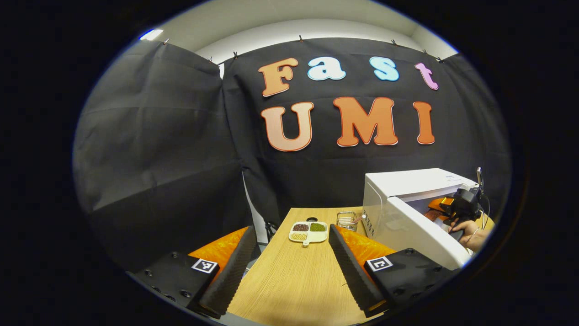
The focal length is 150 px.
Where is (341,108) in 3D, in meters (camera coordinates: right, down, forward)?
(0.287, -0.345, 0.730)

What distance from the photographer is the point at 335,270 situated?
1.049 feet

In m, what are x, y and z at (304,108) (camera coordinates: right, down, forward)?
(0.086, -0.364, 0.799)

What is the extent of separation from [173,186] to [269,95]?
0.81 metres

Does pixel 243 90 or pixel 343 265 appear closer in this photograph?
pixel 343 265

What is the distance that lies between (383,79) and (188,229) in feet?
4.58

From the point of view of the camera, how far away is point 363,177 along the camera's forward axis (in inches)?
30.39

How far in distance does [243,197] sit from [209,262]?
0.96 meters

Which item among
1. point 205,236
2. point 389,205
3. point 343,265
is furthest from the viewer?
point 205,236

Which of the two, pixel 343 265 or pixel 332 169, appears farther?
pixel 332 169

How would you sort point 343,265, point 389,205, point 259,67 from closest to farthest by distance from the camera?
1. point 343,265
2. point 389,205
3. point 259,67

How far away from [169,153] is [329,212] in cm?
86.9

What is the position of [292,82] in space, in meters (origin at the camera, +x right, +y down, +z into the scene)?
(0.021, -0.580, 0.801)

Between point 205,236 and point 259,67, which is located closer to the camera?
point 205,236

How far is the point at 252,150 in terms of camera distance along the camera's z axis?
100.1cm

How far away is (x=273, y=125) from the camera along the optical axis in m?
0.89

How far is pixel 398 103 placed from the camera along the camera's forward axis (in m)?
0.62

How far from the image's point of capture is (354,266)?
0.07 meters

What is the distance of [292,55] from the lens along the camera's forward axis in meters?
0.77

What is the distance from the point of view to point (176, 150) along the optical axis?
1.742 feet

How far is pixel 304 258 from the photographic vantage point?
402 millimetres

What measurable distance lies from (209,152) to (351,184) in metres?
0.84

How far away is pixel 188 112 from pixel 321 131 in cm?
76.1
